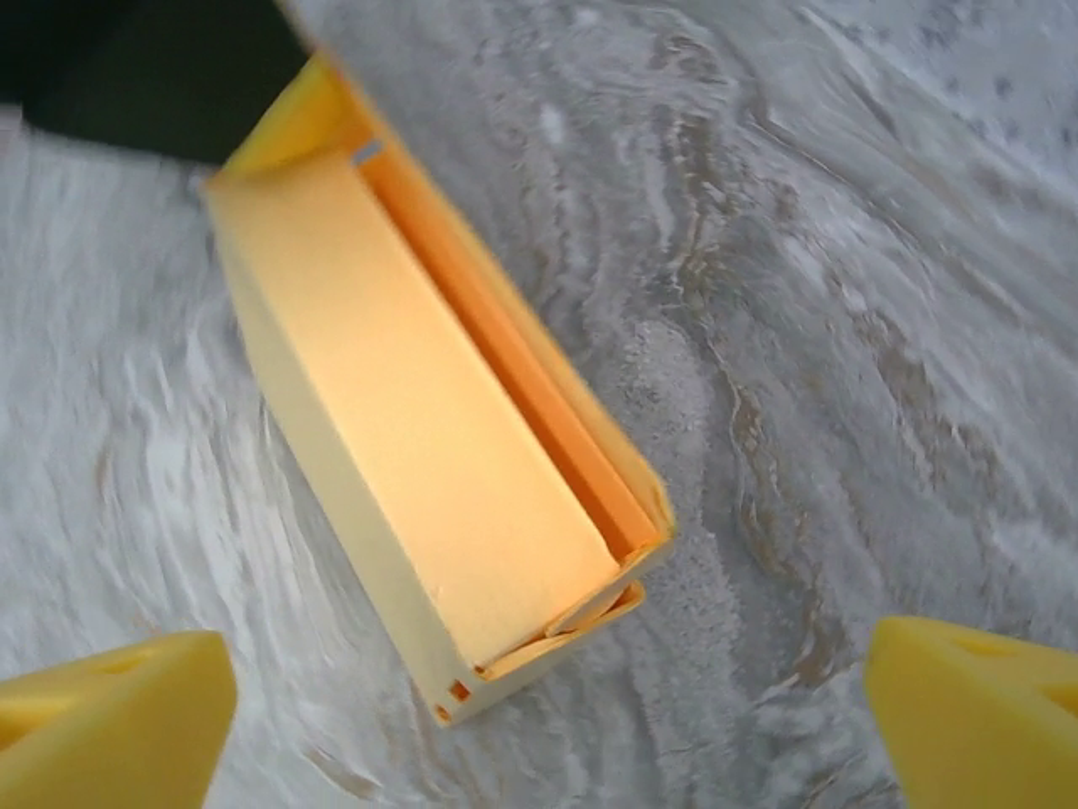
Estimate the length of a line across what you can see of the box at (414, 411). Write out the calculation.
True size: about 13.7 cm
Opposite edges: (233, 157), (579, 643)
Apparent size = sqrt((579 - 233)^2 + (643 - 157)^2) = 597 px
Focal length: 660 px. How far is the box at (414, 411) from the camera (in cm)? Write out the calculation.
Distance from the camera = focal length * true size / apparent size = 660 * 13.7 / 597 = 15.1 cm
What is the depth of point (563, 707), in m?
0.224
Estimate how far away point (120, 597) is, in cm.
21.6
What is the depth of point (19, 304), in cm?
26.0
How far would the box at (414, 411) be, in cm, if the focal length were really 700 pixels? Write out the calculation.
Distance from the camera = focal length * true size / apparent size = 700 * 13.7 / 597 = 16.1 cm
